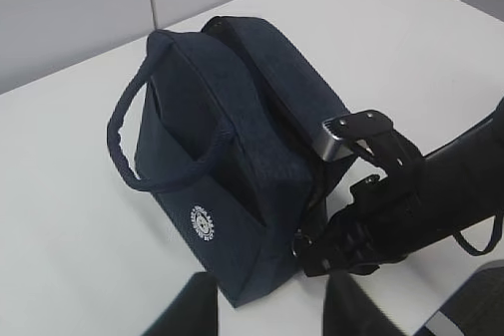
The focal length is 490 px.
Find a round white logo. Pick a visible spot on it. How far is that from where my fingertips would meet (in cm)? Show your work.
Where the fingertips would meet: at (270, 306), depth ≈ 12.0 cm
Round white logo: at (204, 221), depth ≈ 43.9 cm
Forward = object depth − fingertip depth = 43.9 − 12.0 = 31.9 cm
Right of the fingertips ≈ -5.4 cm
Down from the fingertips ≈ 0.9 cm
Total distance = √(forward² + right² + down²) = √(31.9² + (-5.4)² + 0.9²) = 32.4 cm
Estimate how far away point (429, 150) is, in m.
0.619
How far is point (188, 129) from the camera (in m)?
0.406
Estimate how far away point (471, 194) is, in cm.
32.6
